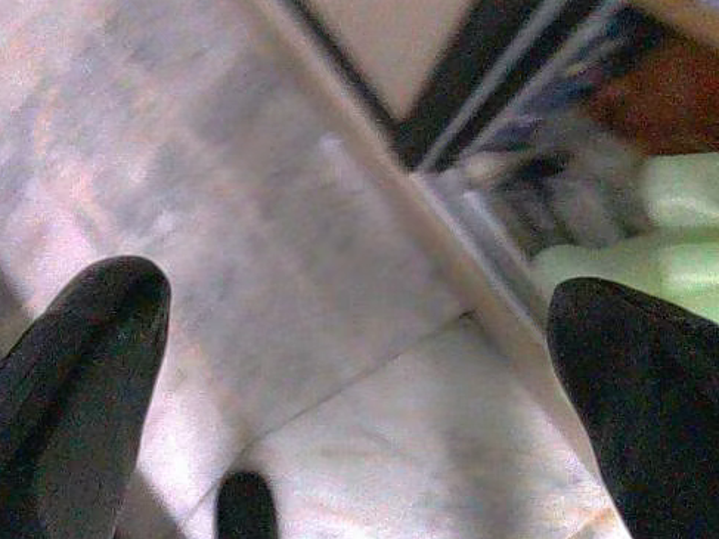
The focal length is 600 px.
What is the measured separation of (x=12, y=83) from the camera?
73.3cm

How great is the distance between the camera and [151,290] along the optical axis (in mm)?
91

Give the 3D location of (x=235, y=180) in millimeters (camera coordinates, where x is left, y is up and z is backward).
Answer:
(147, 105, -705)

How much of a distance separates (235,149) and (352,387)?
0.310m

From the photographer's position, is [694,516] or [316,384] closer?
[694,516]

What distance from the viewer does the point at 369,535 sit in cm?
65.4

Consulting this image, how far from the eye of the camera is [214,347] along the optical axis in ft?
2.199

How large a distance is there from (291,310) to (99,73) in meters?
0.387

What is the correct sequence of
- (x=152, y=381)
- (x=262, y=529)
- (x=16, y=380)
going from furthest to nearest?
1. (x=262, y=529)
2. (x=152, y=381)
3. (x=16, y=380)

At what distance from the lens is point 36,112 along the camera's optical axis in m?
0.724

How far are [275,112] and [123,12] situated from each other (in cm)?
24.6

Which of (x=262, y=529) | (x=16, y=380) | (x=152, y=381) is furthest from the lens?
(x=262, y=529)

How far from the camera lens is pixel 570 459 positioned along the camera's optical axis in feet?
2.177

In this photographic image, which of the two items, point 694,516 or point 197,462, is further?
point 197,462

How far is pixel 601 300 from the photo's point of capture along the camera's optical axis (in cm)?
8.8

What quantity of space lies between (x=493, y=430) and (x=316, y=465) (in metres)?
0.198

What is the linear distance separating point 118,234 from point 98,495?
0.672 m

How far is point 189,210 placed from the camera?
2.291ft

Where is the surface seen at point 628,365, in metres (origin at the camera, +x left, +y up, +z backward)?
(-0.034, -0.012, -0.080)

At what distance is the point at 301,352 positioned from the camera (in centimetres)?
67.6

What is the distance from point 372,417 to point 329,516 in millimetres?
116

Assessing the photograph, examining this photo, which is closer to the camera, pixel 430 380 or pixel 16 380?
pixel 16 380

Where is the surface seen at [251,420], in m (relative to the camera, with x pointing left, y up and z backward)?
(0.119, -0.166, -0.660)
